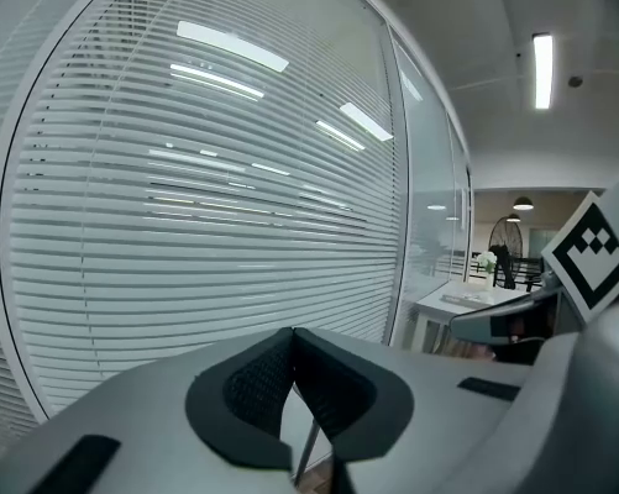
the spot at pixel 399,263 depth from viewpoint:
67.3 centimetres
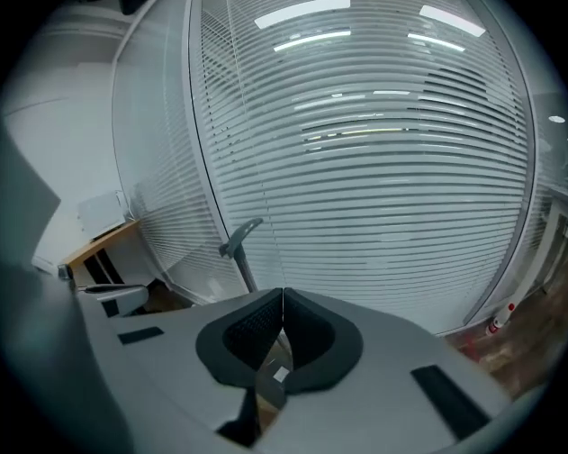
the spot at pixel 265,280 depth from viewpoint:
46.8 centimetres
